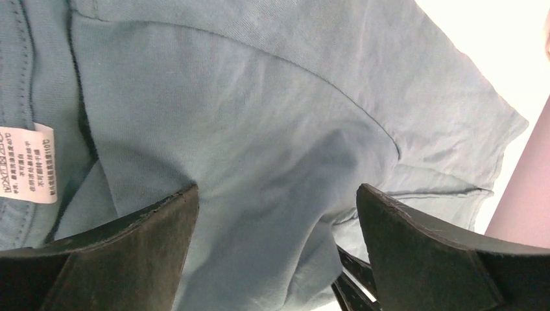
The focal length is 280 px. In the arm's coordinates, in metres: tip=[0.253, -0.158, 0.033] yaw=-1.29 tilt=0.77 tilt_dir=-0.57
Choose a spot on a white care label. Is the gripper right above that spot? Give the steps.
White care label: pixel (27, 150)
Going straight down, the gripper lands at: (250, 175)
Error right in the image ≈ -0.094 m
Error up in the image ≈ 0.039 m
Image right, in the arm's axes = (cos(yaw), sin(yaw)) = (cos(-1.29), sin(-1.29)) = (0.277, -0.961)
Image up, in the arm's axes = (-sin(yaw), cos(yaw)) = (0.961, 0.277)
Move = error right · image right + error up · image up = -0.094 · (0.277, -0.961) + 0.039 · (0.961, 0.277) = (0.011, 0.101) m
Goal = tip + move = (0.253, -0.158) + (0.011, 0.101) = (0.264, -0.057) m
Length of the move = √(0.011² + 0.101²) = 0.102 m
Lined up (within 0.02 m)? 0.102 ≥ 0.02, so no
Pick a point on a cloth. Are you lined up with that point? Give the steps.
Cloth: pixel (275, 102)
Going straight down, the gripper lands at: (250, 175)
Error right in the image ≈ 0.016 m
Error up in the image ≈ 0.042 m
Image right, in the arm's axes = (cos(yaw), sin(yaw)) = (cos(-1.29), sin(-1.29)) = (0.277, -0.961)
Image up, in the arm's axes = (-sin(yaw), cos(yaw)) = (0.961, 0.277)
Move = error right · image right + error up · image up = 0.016 · (0.277, -0.961) + 0.042 · (0.961, 0.277) = (0.045, -0.004) m
Goal = tip + move = (0.253, -0.158) + (0.045, -0.004) = (0.298, -0.162) m
Length of the move = √(0.045² + (-0.004)²) = 0.045 m
Lined up (within 0.02 m)? 0.045 ≥ 0.02, so no
